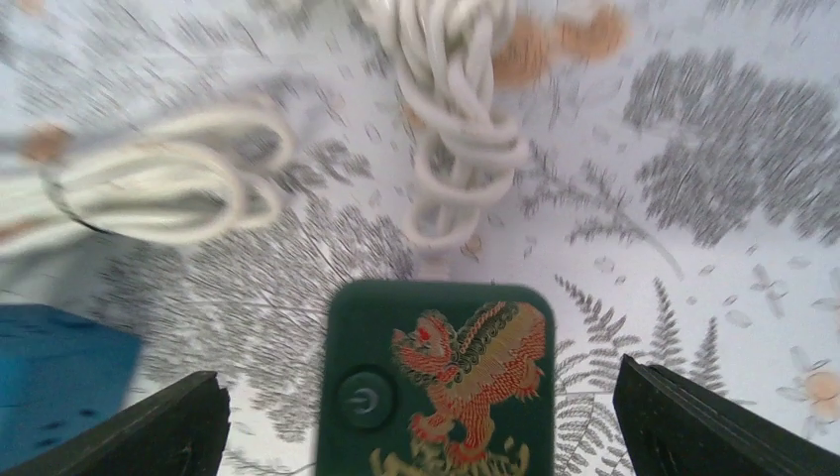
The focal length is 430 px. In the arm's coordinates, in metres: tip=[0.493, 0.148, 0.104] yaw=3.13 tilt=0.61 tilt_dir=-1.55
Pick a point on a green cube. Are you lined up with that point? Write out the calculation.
Green cube: at (441, 387)
Where the gripper would land, going straight down: (430, 392)
Gap right in the image ~ 0.002 m
Gap up in the image ~ 0.001 m
Image right, in the arm's axes = (cos(yaw), sin(yaw)) = (cos(3.13), sin(3.13)) = (-1.000, 0.012)
Image up, in the arm's axes = (-sin(yaw), cos(yaw)) = (-0.012, -1.000)
Move = gap right * image right + gap up * image up = 0.002 * (-1.000, 0.012) + 0.001 * (-0.012, -1.000) = (-0.002, -0.001) m
Goal = tip + move = (0.493, 0.148) + (-0.002, -0.001) = (0.491, 0.147) m
Distance to move = sqrt((-0.002)**2 + (-0.001)**2) = 0.002 m
Lined up (within 0.02 m)? 0.002 < 0.02, so yes
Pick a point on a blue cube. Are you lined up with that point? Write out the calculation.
Blue cube: at (54, 387)
Where the gripper would land, going straight down: (430, 392)
Gap right in the image ~ -0.138 m
Gap up in the image ~ -0.009 m
Image right, in the arm's axes = (cos(yaw), sin(yaw)) = (cos(3.13), sin(3.13)) = (-1.000, 0.012)
Image up, in the arm's axes = (-sin(yaw), cos(yaw)) = (-0.012, -1.000)
Move = gap right * image right + gap up * image up = -0.138 * (-1.000, 0.012) + (-0.009) * (-0.012, -1.000) = (0.138, 0.007) m
Goal = tip + move = (0.493, 0.148) + (0.138, 0.007) = (0.631, 0.155) m
Distance to move = sqrt(0.138**2 + 0.007**2) = 0.138 m
Lined up (within 0.02 m)? 0.138 >= 0.02, so no
